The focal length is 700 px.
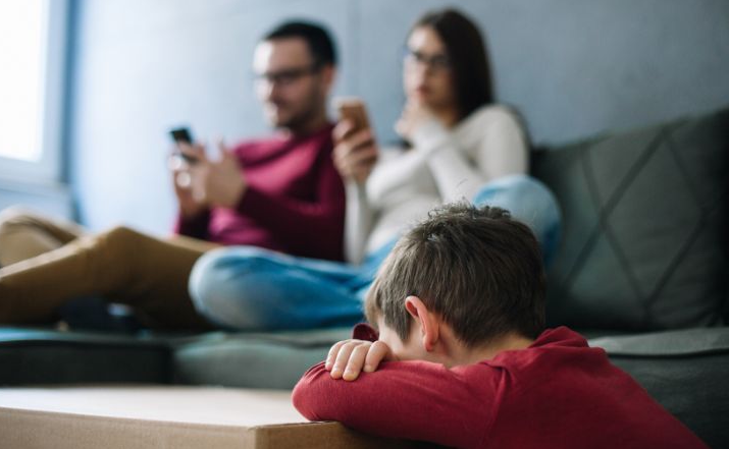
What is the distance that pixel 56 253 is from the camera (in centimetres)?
136

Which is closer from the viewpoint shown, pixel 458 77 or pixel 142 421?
pixel 142 421

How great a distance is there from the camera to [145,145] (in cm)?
271

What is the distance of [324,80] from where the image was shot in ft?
6.67

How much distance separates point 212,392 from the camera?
3.60ft

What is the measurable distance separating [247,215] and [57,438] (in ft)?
3.17

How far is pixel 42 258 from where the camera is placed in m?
1.34

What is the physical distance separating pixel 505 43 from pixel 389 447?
1.40 meters

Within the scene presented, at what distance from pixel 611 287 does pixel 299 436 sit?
875mm

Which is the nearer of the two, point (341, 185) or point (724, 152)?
point (724, 152)

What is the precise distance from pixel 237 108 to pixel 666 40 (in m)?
1.43

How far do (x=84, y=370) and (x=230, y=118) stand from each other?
1420mm

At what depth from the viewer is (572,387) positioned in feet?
1.88

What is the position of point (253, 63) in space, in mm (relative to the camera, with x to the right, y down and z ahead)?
(-386, -560, 2438)

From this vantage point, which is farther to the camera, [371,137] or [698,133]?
[371,137]

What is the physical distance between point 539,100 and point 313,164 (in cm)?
61

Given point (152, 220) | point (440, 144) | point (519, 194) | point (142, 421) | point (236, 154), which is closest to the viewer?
point (142, 421)

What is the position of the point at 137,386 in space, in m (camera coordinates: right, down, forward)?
(-0.39, 0.28, 1.20)

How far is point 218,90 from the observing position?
2.53 m

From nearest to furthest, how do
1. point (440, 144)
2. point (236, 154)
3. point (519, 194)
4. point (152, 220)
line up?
point (519, 194) < point (440, 144) < point (236, 154) < point (152, 220)

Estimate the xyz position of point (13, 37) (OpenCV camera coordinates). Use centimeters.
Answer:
(-138, -74, 277)

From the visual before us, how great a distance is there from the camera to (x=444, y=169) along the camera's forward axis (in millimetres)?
1556

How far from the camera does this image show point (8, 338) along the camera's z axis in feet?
3.67
